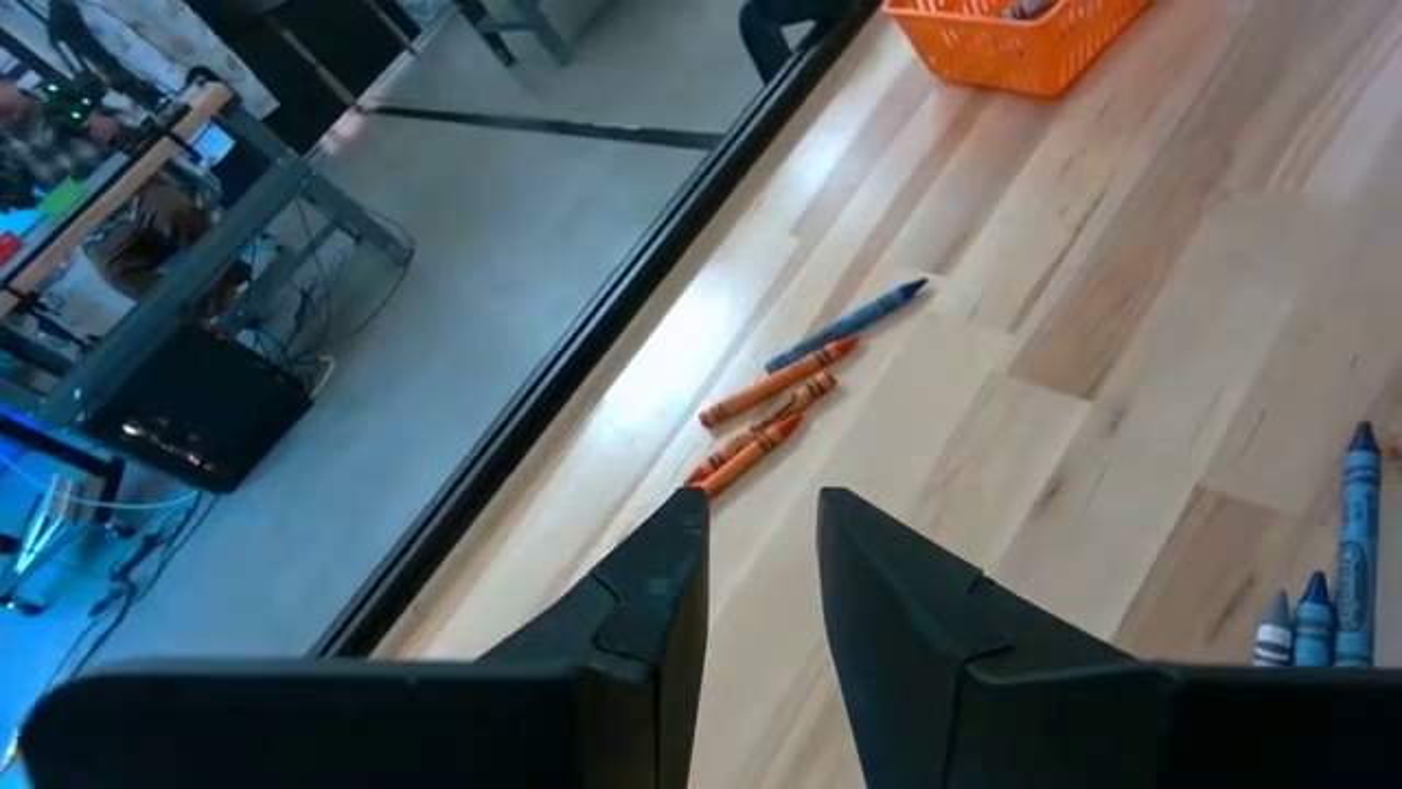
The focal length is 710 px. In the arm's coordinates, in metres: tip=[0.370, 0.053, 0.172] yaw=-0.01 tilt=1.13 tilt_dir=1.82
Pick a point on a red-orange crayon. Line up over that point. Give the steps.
Red-orange crayon: pixel (816, 386)
Spot straight below the gripper: (1002, 782)
Gap right in the image ≈ -0.039 m
Gap up in the image ≈ 0.178 m
Image right, in the arm's axes = (cos(yaw), sin(yaw)) = (cos(-0.01), sin(-0.01)) = (1.000, -0.010)
Image up, in the arm's axes = (-sin(yaw), cos(yaw)) = (0.010, 1.000)
Move = gap right · image right + gap up · image up = -0.039 · (1.000, -0.010) + 0.178 · (0.010, 1.000) = (-0.037, 0.178) m
Target = tip + move = (0.370, 0.053) + (-0.037, 0.178) = (0.333, 0.231) m
Distance to move = √((-0.037)² + 0.178²) = 0.182 m
Lined up to begin with (within 0.02 m)? 0.182 ≥ 0.02, so no
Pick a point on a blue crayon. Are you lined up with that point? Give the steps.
Blue crayon: pixel (892, 299)
Spot straight below the gripper: (1002, 782)
Gap right in the image ≈ 0.007 m, after correcting for the viewing angle (in raw pixels, the point is left of the landing spot)
Gap up in the image ≈ 0.216 m
Image right, in the arm's axes = (cos(yaw), sin(yaw)) = (cos(-0.01), sin(-0.01)) = (1.000, -0.010)
Image up, in the arm's axes = (-sin(yaw), cos(yaw)) = (0.010, 1.000)
Move = gap right · image right + gap up · image up = 0.007 · (1.000, -0.010) + 0.216 · (0.010, 1.000) = (0.009, 0.216) m
Target = tip + move = (0.370, 0.053) + (0.009, 0.216) = (0.379, 0.269) m
Distance to move = √(0.009² + 0.216²) = 0.216 m
Lined up (within 0.02 m)? 0.216 ≥ 0.02, so no
